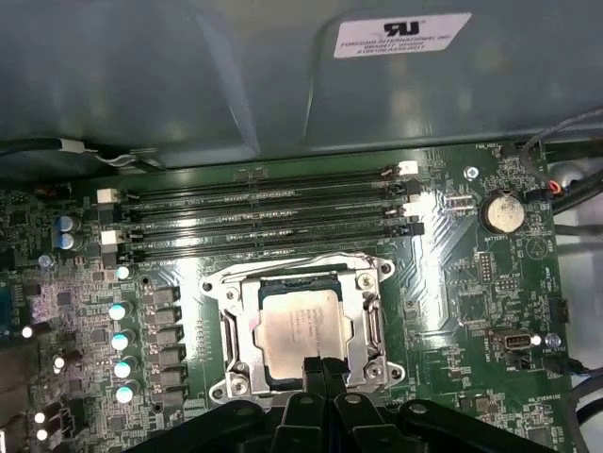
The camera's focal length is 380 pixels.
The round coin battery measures 2.4 cm across.
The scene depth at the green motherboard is 20.1 cm.
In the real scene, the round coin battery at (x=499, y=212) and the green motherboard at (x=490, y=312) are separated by 5.4 cm, point to point.
